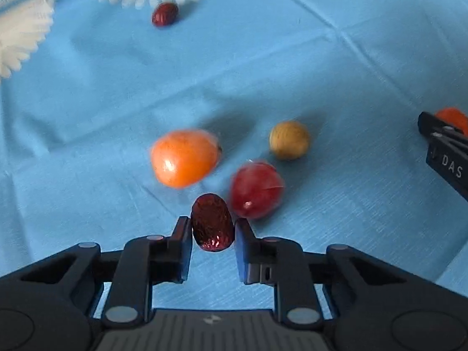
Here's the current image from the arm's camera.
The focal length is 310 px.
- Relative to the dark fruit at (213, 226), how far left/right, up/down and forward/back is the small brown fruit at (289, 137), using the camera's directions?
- right by 1.8 inches, then up by 1.7 inches, then forward by 1.8 inches
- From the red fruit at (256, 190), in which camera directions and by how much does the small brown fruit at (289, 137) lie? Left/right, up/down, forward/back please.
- right by 0.9 inches, then up by 1.2 inches, then forward by 0.8 inches
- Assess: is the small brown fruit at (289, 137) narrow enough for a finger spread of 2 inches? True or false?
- true
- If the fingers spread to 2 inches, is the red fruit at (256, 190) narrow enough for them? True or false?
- true
